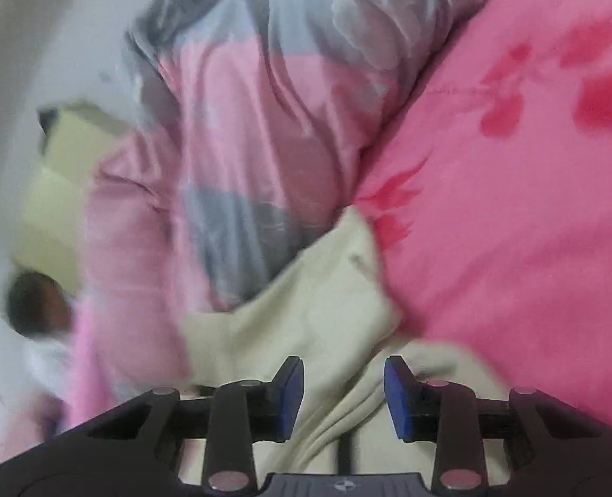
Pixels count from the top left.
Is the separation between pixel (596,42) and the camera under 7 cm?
no
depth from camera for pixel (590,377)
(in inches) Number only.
4.0
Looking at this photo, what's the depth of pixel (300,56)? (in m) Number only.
0.386
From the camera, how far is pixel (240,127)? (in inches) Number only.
15.8
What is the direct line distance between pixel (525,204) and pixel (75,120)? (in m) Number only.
2.325
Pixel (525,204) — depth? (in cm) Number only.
17.9
